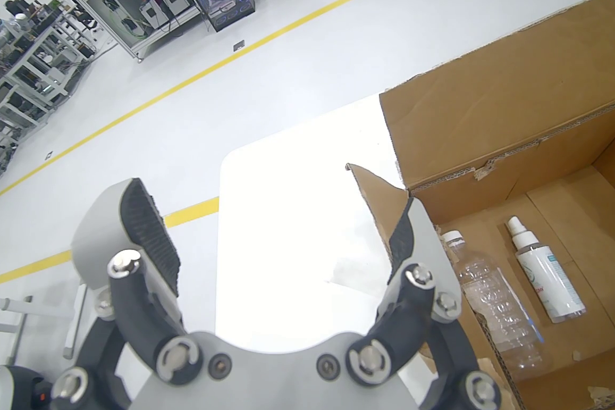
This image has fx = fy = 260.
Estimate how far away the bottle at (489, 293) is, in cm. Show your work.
Real size ≈ 19.6 cm
Opposite edges: (453, 231), (537, 375)
Apparent size = √((537 − 453)² + (375 − 231)²) = 167 px
Depth = focal length × real size / apparent size = 260 × 19.6 / 167 = 30.5 cm
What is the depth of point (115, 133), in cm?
247.3
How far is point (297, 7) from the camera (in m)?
2.18
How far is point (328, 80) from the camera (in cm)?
158.4
